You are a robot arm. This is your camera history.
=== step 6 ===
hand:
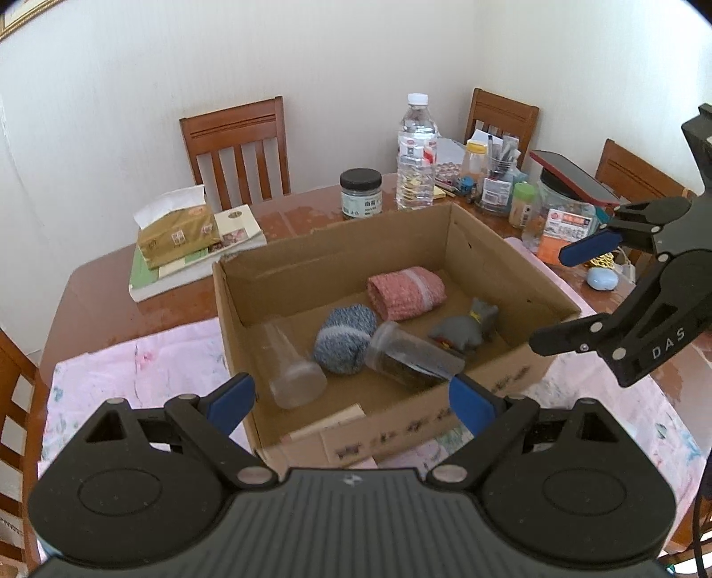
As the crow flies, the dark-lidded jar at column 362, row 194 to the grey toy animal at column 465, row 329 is 304 millimeters.
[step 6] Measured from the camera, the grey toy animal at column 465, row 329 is 322 millimeters away.
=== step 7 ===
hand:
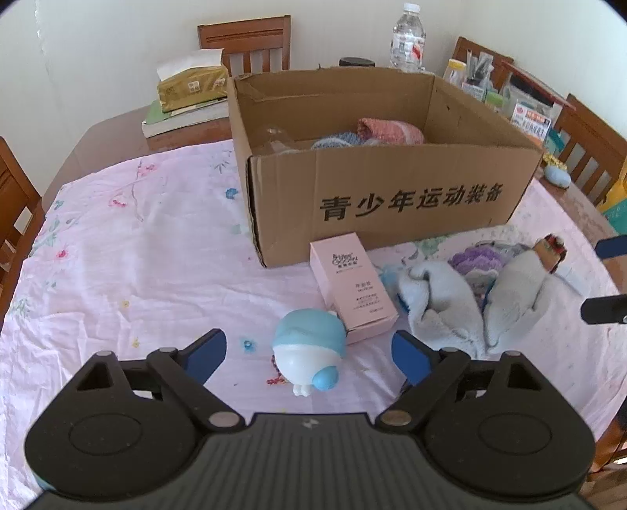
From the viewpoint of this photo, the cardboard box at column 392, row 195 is 212 millimeters away.
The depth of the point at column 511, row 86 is 339 millimeters.
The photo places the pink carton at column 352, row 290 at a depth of 197 millimeters.
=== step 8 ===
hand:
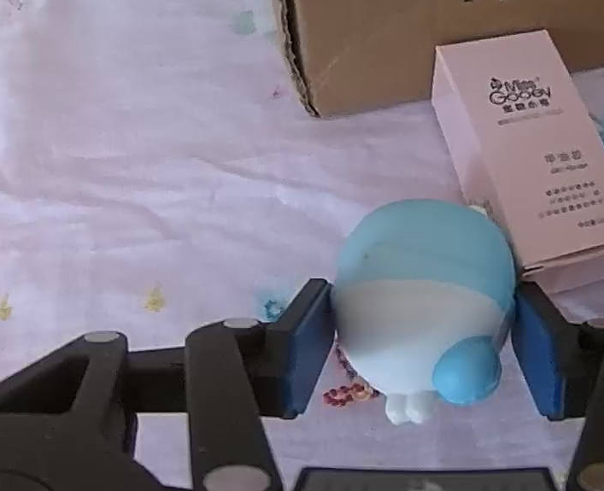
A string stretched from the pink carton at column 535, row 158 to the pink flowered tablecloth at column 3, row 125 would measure 193 millimeters.
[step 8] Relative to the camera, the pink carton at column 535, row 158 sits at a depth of 164 millimeters.
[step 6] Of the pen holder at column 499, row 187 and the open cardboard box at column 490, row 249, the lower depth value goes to the open cardboard box.
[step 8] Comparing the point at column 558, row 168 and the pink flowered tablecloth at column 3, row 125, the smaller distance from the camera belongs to the point at column 558, row 168.
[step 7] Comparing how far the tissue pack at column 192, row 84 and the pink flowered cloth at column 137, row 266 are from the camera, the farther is the tissue pack.
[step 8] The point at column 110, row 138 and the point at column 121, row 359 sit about 141 millimeters from each other.
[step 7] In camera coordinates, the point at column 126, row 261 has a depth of 242 millimeters.
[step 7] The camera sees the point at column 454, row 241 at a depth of 268 millimeters.
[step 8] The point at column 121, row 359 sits 96 millimeters from the camera.
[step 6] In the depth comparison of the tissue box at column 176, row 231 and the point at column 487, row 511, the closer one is the point at column 487, row 511.
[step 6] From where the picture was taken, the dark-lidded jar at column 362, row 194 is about 525 millimeters away.
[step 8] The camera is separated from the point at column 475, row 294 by 128 millimeters.
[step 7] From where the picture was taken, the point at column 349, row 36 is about 1028 millimeters away.
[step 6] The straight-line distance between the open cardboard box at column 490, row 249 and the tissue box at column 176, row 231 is 433 millimeters.
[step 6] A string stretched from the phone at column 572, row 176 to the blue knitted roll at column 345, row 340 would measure 384 millimeters.
